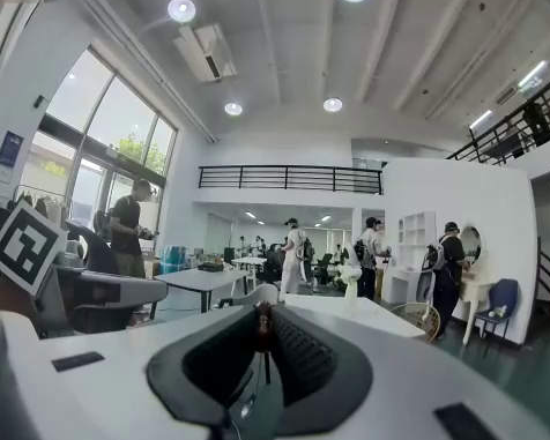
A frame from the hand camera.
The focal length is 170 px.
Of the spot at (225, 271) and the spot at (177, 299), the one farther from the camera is the spot at (177, 299).
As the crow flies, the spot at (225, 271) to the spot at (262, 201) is 3.28 metres.
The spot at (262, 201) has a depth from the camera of 5.14 metres.
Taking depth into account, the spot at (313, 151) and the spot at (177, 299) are 5.41 metres apart.
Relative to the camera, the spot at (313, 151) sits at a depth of 5.31 metres.
